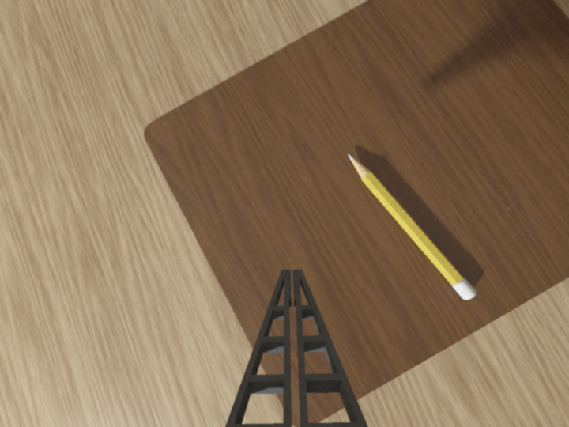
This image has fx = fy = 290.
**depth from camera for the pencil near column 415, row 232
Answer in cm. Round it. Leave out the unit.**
23

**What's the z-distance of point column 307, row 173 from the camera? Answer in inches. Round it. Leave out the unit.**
10

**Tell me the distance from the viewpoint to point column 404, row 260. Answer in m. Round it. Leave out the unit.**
0.23

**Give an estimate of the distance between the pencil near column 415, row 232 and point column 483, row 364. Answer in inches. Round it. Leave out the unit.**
4

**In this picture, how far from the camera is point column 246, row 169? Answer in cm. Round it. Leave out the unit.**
25

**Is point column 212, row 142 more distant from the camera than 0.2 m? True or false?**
true

